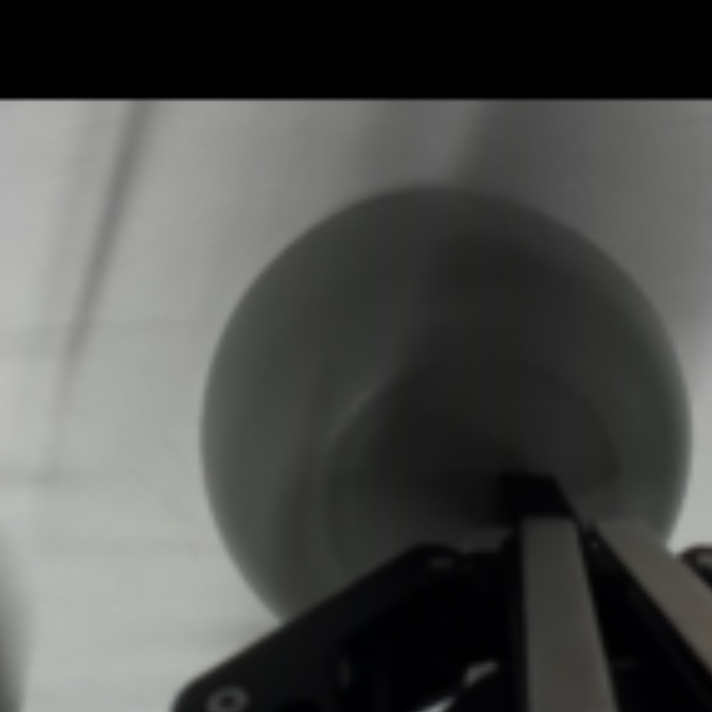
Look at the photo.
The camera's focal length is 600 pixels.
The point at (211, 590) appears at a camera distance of 22.5 cm.
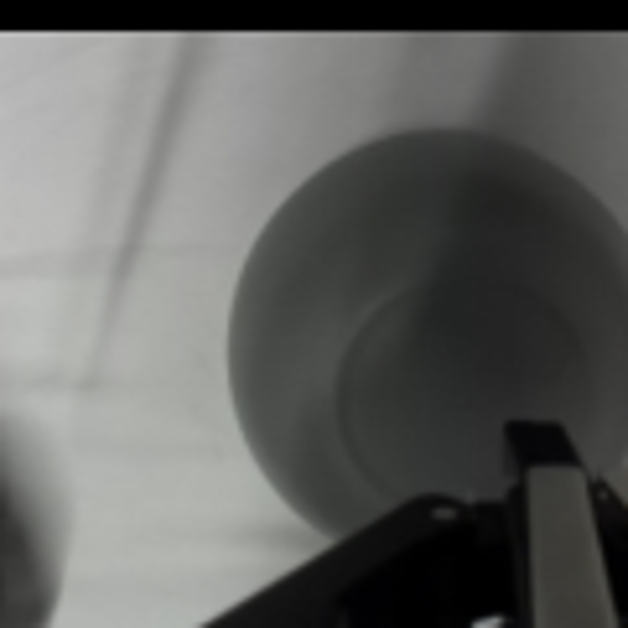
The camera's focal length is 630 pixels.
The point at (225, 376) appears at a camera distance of 25.9 cm.
